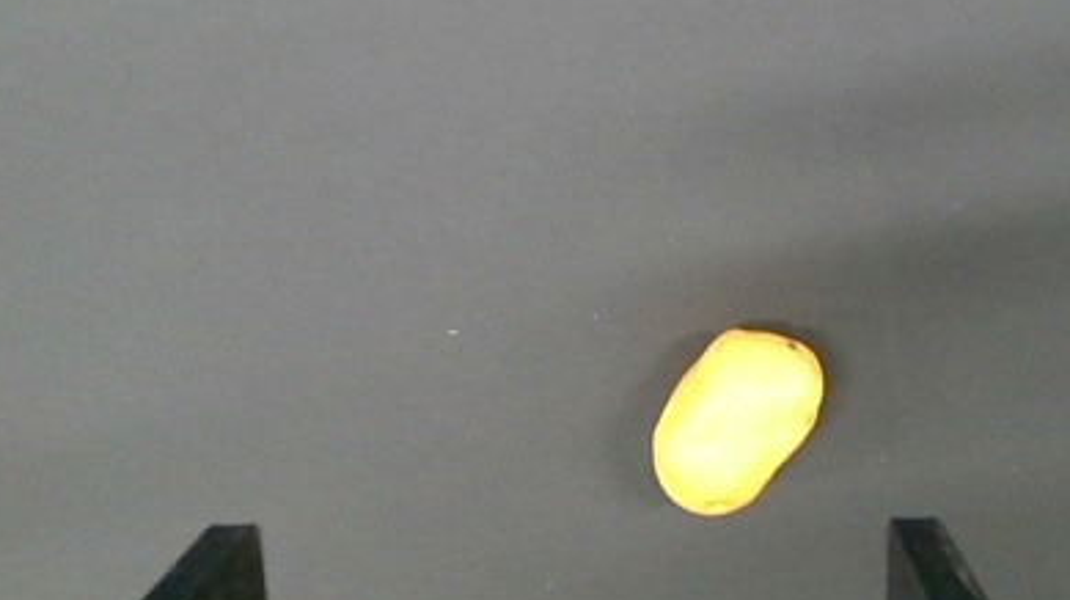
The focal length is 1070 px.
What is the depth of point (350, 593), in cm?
53.8
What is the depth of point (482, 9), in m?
0.454
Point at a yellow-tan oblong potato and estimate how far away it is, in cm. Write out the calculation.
Position in the image: (744, 408)
Edge pixels: (669, 497), (798, 343)
Span in the image = √((798 − 669)² + (497 − 343)²) = 201 px
True span ≈ 9.1 cm
Distance = focal length × true span / span in the image = 1070 × 9.1 / 201 = 48.4 cm
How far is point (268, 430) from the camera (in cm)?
51.2
